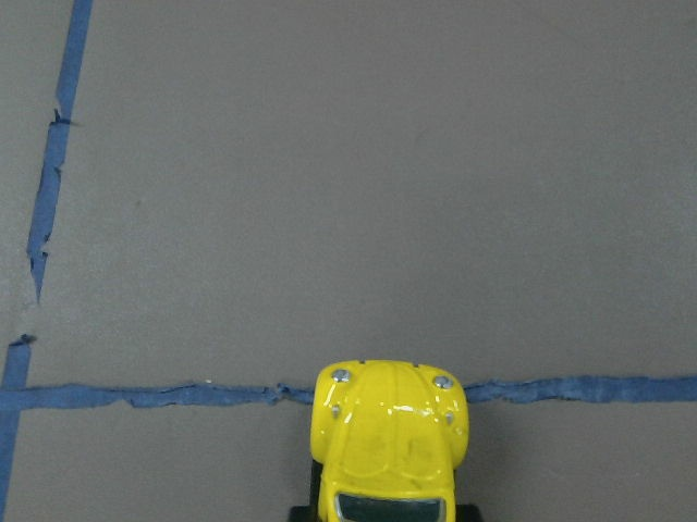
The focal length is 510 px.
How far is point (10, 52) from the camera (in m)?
0.253
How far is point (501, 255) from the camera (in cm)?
20.4
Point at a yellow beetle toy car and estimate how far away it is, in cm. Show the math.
Location: (390, 419)
Edge pixels: (310, 440), (467, 440)
Span in pixels = 467 - 310 = 157 px
True span ≈ 4.6 cm
Distance from the camera = focal length × true span / span in pixels = 510 × 4.6 / 157 = 14.9 cm
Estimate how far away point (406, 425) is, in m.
0.141
